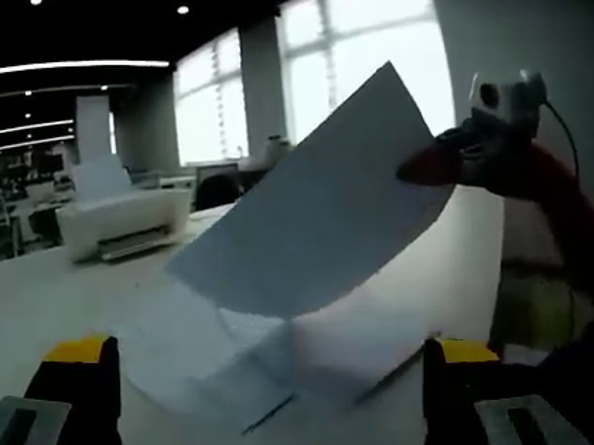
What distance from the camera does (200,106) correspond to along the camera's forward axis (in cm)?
395.1

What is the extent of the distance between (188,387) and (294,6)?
11.333 feet

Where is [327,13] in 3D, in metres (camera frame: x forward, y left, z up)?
(2.417, -0.356, 2.050)

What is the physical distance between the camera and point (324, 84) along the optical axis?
2.689 m

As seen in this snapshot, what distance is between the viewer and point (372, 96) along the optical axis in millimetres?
242

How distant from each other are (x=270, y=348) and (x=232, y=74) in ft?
12.342

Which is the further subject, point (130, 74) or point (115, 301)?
point (130, 74)

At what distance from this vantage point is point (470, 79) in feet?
5.961

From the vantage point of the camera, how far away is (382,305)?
16.83 inches

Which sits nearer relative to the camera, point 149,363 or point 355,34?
point 149,363

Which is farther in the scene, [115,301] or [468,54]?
[468,54]

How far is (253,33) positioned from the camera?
2.984 meters

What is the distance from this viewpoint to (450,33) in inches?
70.45

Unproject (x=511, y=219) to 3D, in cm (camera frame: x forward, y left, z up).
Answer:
(185.4, -164.9, -0.8)

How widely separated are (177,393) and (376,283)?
14.37 inches

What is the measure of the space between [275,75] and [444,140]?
309.6 cm

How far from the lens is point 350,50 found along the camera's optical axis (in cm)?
241.6

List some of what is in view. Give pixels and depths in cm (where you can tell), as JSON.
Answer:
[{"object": "white desk", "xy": [0, 331]}, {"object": "white printer", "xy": [125, 218], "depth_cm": 75.6}, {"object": "loose papers", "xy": [226, 359], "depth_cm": 32.5}]
